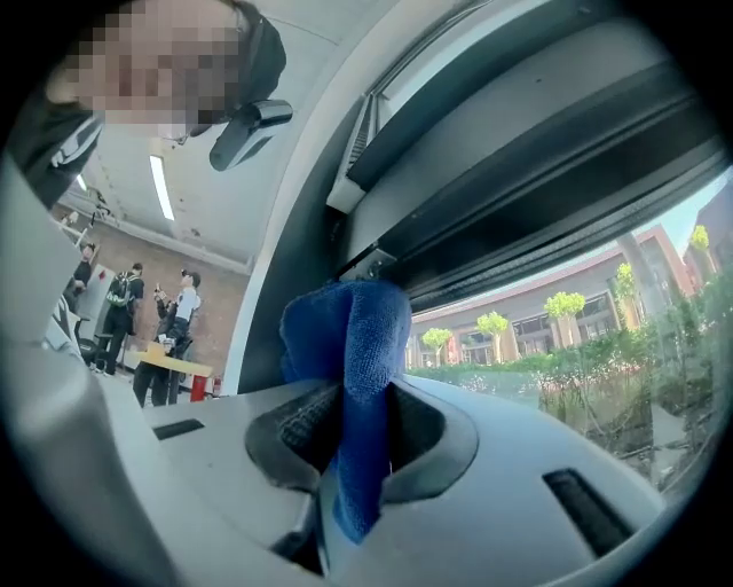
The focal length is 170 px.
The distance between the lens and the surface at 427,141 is 88 mm.
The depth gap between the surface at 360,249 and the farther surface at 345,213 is 52 mm.
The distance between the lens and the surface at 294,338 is 106 mm.
